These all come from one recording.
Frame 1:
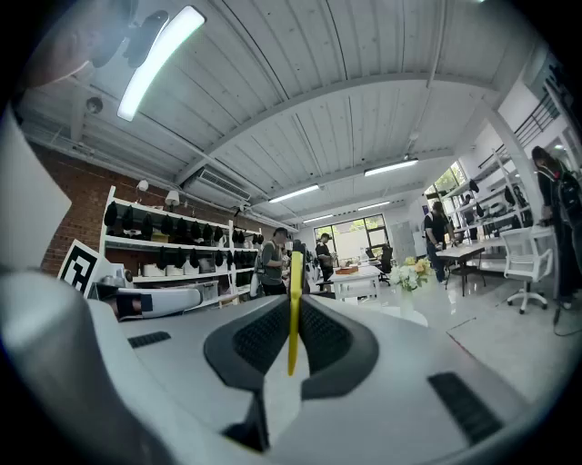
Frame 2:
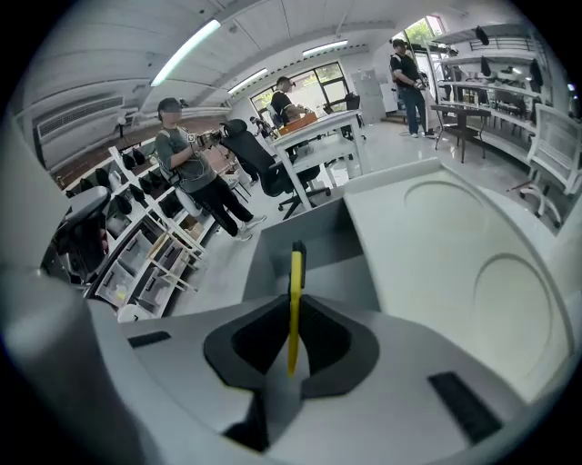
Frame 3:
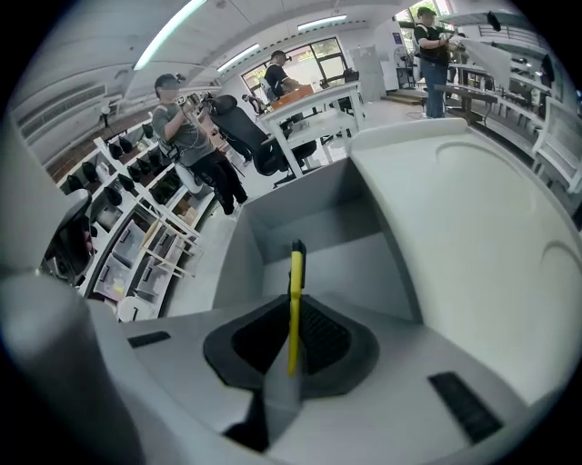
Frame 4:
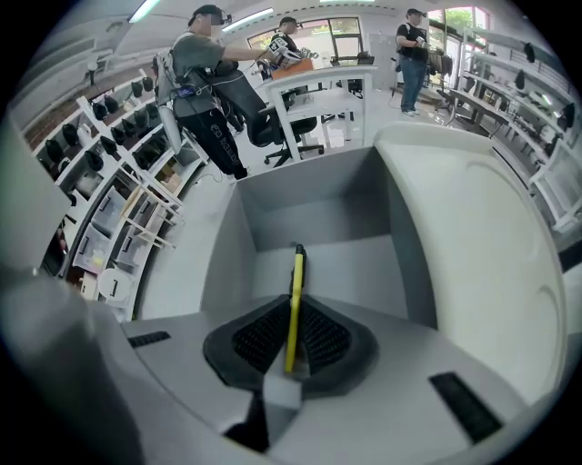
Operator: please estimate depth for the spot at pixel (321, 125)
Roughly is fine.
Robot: 168 cm
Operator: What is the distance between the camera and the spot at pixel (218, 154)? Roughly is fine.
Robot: 96 cm
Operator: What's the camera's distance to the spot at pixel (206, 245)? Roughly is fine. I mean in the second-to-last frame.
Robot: 154 cm
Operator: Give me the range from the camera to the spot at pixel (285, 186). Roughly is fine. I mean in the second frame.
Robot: 108 cm
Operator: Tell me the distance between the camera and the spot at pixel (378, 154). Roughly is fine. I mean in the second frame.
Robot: 179 cm
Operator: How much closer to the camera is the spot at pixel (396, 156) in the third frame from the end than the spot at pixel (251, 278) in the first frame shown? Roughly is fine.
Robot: 112 cm
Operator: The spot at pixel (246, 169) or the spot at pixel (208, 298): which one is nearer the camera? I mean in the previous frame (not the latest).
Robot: the spot at pixel (208, 298)
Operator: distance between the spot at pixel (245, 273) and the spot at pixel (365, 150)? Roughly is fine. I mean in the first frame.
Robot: 343 cm
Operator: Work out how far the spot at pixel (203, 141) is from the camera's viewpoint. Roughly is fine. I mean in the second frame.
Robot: 85 cm
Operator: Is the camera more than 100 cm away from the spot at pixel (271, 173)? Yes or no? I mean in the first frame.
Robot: yes
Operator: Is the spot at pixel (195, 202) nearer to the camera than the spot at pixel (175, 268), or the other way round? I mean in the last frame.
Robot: the spot at pixel (175, 268)
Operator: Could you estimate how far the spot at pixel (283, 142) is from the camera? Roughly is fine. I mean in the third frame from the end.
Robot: 78 cm
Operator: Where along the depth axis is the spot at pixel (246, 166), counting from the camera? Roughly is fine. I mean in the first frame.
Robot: 239 cm
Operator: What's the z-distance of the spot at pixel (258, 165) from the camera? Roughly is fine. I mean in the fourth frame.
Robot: 150 cm
